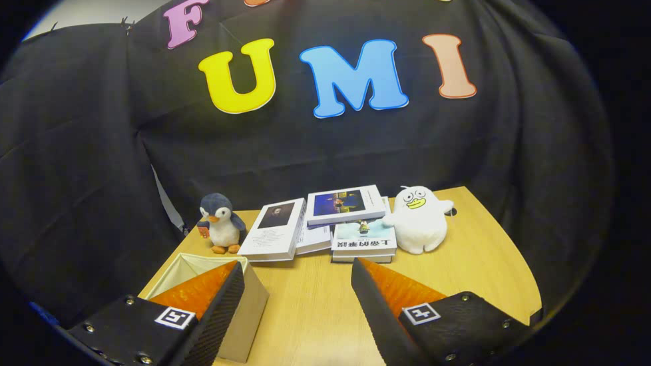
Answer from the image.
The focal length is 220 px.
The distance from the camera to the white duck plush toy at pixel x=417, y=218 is 53 centimeters.
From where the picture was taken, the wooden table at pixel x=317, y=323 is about 40 centimeters away.
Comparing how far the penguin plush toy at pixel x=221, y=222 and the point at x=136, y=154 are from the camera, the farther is the point at x=136, y=154.
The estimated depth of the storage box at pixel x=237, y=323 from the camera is 31 centimeters.
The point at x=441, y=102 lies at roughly 73 centimeters from the camera.
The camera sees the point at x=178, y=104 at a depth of 76 centimeters.
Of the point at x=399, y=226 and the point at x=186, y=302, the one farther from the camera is the point at x=399, y=226.
